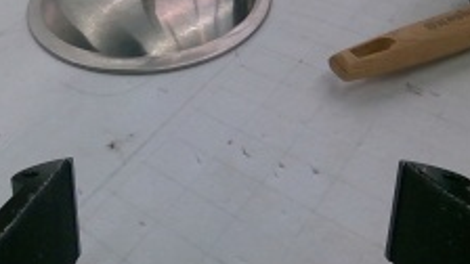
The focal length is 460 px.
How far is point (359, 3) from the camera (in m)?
0.268
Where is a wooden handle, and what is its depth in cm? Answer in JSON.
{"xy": [464, 28], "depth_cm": 22.1}
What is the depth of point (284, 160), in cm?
19.6
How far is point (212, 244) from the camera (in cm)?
17.1
